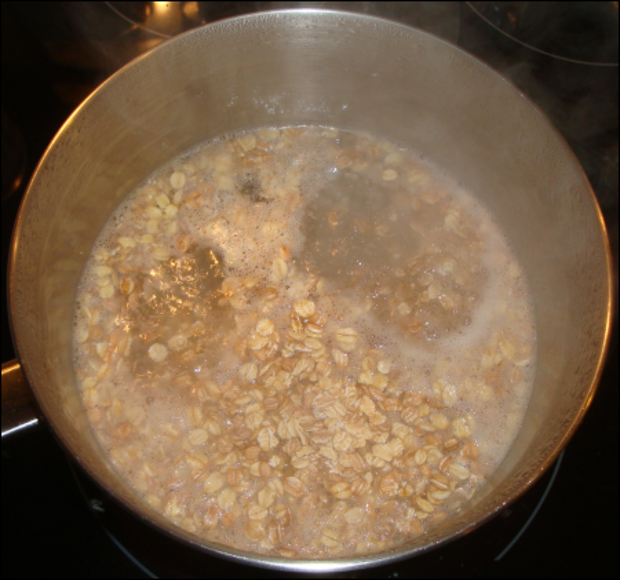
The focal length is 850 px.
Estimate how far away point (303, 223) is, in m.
0.34
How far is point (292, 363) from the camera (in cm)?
31.5
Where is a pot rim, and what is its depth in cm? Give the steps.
Pixel: (306, 562)
Edges: (149, 50), (430, 550)
Apparent size = √((430 - 149)² + (550 - 50)²) = 574 px
Physical size ≈ 16.7 cm
Depth = focal length × physical size / apparent size = 850 × 16.7 / 574 = 24.7 cm
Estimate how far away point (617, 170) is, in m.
0.36
